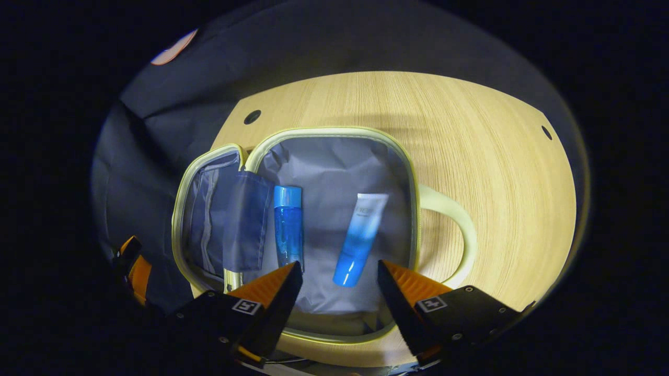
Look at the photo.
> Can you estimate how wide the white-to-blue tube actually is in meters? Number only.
0.034
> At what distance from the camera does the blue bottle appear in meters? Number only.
0.215
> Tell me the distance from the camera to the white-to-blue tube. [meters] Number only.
0.192
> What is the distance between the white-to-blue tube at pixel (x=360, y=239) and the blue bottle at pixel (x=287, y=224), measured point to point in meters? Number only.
0.098
